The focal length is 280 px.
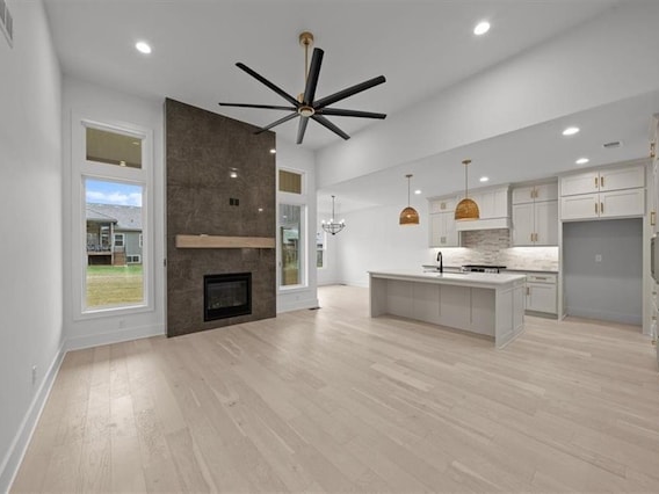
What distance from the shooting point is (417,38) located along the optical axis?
3032mm

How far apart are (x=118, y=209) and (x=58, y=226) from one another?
871 mm

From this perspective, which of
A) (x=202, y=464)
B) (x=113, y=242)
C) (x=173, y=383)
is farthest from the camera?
(x=113, y=242)

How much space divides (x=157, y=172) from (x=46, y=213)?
1797 millimetres

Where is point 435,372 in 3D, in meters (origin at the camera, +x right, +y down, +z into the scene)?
(1.12, 1.33, 2.99)

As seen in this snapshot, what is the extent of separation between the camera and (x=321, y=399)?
8.03ft

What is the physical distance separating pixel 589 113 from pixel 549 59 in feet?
2.33

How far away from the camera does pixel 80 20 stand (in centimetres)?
275

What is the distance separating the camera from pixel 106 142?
3.98 m

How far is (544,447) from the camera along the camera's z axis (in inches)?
74.6

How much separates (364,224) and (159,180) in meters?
7.45

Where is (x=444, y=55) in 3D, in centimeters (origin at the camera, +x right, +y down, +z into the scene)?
(132, -221, 327)

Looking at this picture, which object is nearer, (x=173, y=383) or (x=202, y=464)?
(x=202, y=464)

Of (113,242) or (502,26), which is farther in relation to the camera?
(113,242)

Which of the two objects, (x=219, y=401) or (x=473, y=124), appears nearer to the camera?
(x=219, y=401)

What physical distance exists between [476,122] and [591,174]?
309 centimetres

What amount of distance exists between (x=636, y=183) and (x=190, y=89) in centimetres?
711

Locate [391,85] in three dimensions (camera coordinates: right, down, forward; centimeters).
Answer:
(84, -221, 385)

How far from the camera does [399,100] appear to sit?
4229 mm

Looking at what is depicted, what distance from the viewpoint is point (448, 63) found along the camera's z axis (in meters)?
3.41

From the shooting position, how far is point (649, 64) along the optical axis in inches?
101

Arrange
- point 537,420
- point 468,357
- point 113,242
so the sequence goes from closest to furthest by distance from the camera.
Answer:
1. point 537,420
2. point 468,357
3. point 113,242

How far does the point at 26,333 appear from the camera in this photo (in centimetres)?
202
